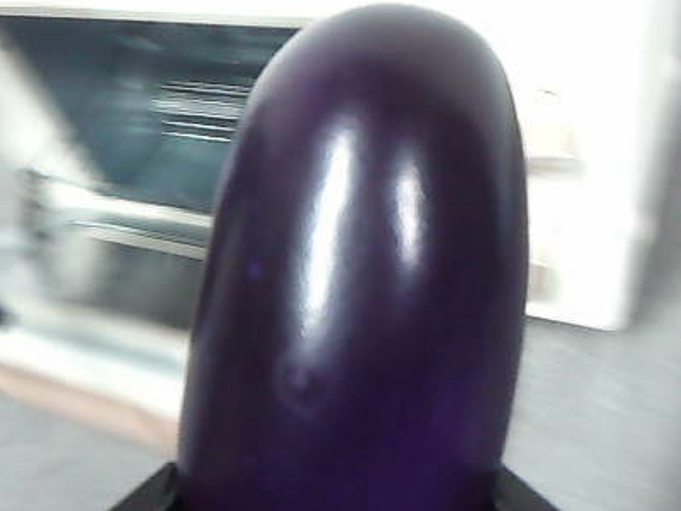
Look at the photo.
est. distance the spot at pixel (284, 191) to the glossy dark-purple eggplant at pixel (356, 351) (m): 0.02
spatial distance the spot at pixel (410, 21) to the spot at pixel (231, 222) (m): 0.03
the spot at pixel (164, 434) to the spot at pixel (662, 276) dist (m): 0.29
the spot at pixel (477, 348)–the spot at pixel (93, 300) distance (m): 0.46
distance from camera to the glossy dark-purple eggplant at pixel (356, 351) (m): 0.09
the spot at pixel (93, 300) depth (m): 0.52
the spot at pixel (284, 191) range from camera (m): 0.09
